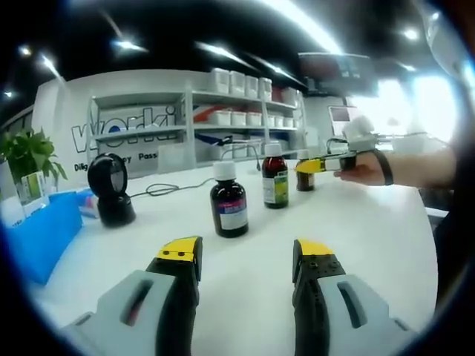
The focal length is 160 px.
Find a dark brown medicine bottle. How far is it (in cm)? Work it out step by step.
Pixel: (274, 166)
Edges: (274, 143), (276, 208)
Apparent size = sqrt((276 - 274)^2 + (208 - 143)^2) = 65 px
Physical size ≈ 12.5 cm
Distance from the camera = focal length * physical size / apparent size = 160 * 12.5 / 65 = 30.8 cm
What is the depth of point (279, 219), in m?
0.26
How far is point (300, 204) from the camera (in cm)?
30.9
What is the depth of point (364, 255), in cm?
12.2
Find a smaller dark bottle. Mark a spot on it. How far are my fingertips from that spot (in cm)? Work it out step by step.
Where the fingertips would meet: at (238, 237), depth ≈ 12.4 cm
Smaller dark bottle: at (228, 193), depth ≈ 20.9 cm
Forward = object depth - fingertip depth = 20.9 - 12.4 = 8.5 cm
Right of the fingertips ≈ -1.5 cm
Down from the fingertips ≈ -2.9 cm
Distance = sqrt(forward^2 + right^2 + down^2) = sqrt(8.5^2 + (-1.5)^2 + (-2.9)^2) = 9.1 cm
